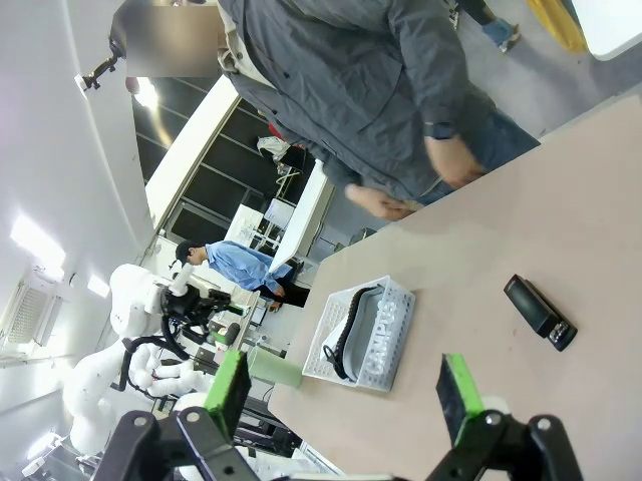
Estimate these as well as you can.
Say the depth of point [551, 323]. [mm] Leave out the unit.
339
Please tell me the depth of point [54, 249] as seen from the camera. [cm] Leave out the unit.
287.1
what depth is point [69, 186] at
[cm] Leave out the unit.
279.6
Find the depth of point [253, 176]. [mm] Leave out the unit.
6732
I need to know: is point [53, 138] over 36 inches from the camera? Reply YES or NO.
YES
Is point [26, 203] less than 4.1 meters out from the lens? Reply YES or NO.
YES
